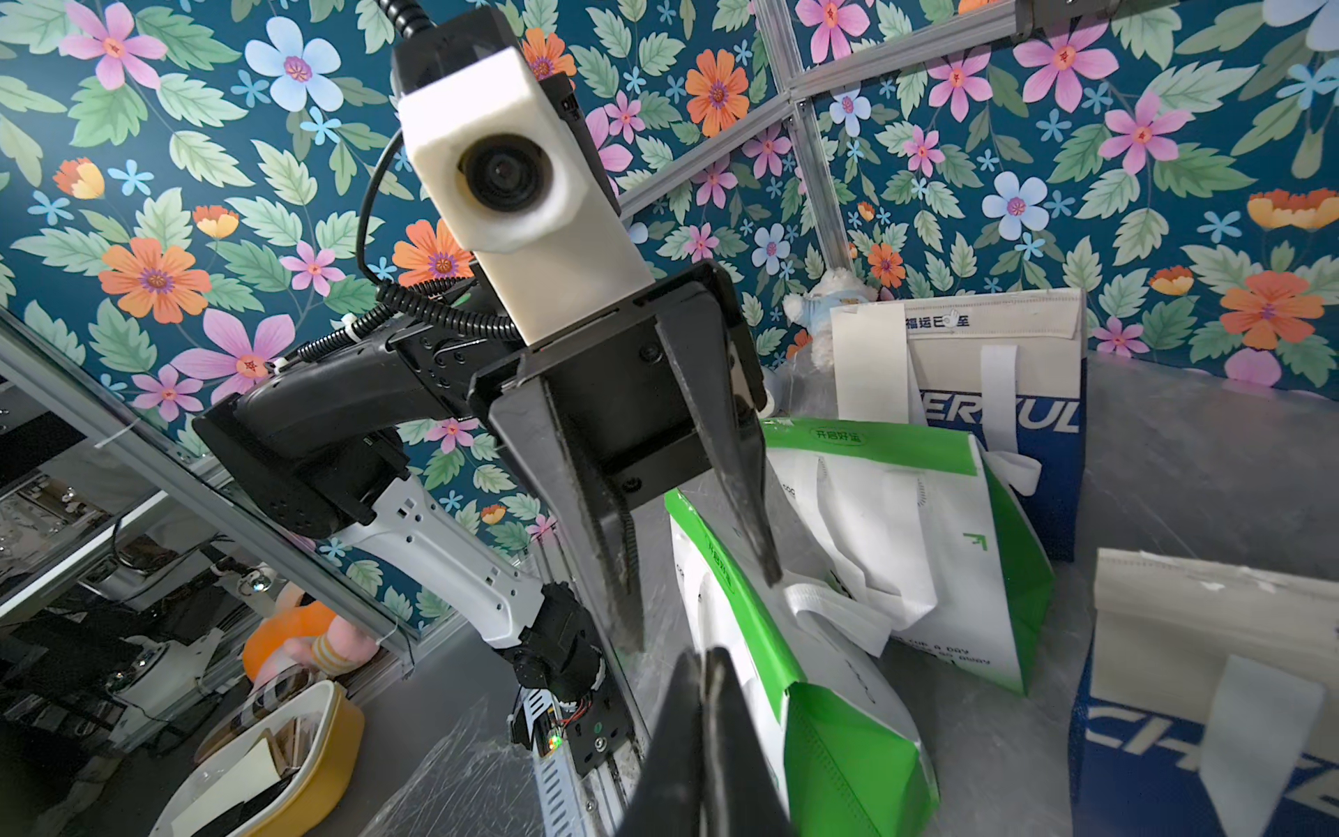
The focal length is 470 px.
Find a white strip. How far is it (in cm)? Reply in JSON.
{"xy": [867, 326], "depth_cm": 43.6}
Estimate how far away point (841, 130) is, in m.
0.769
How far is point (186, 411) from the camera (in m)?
0.611
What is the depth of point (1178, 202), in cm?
47.7
